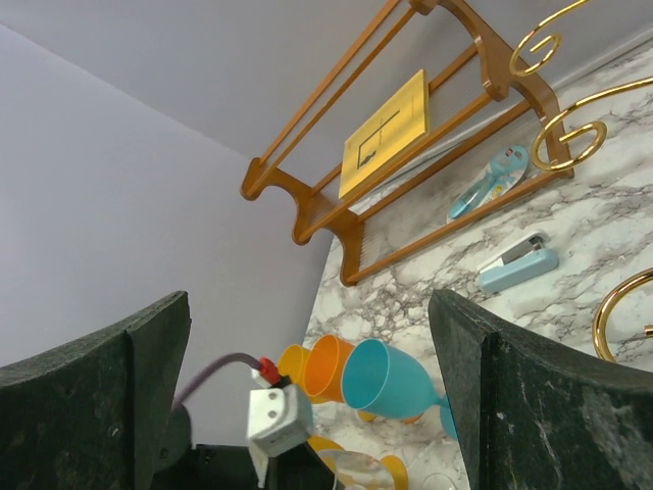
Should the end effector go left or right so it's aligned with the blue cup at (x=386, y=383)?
Right.
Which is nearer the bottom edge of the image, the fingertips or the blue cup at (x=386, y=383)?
The blue cup at (x=386, y=383).
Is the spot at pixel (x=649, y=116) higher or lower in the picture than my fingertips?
Higher.
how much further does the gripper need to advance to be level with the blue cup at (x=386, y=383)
~2.9in.
